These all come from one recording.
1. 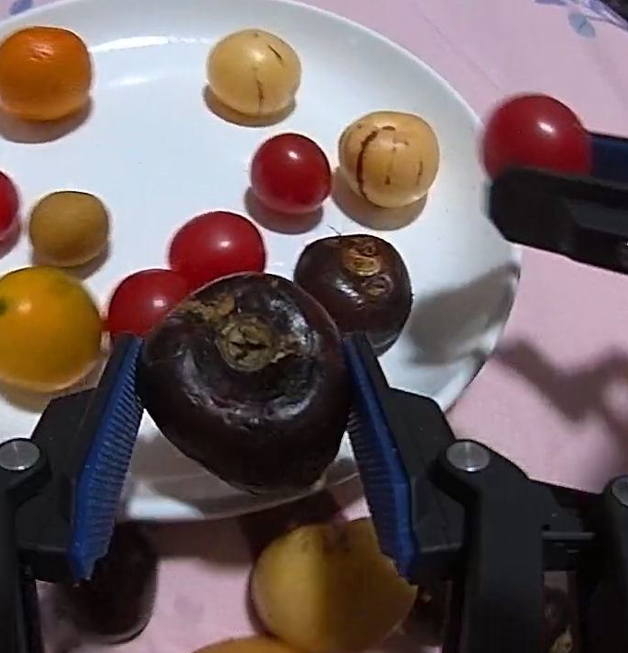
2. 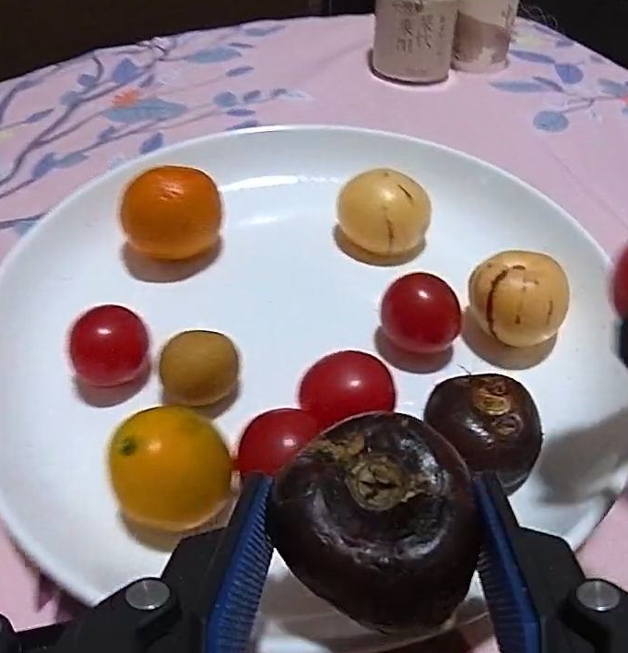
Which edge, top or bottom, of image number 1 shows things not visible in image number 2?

Bottom.

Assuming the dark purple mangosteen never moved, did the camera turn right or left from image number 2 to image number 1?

Right.

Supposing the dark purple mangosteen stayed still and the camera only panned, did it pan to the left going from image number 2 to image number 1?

No.

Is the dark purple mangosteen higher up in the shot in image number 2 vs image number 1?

No.

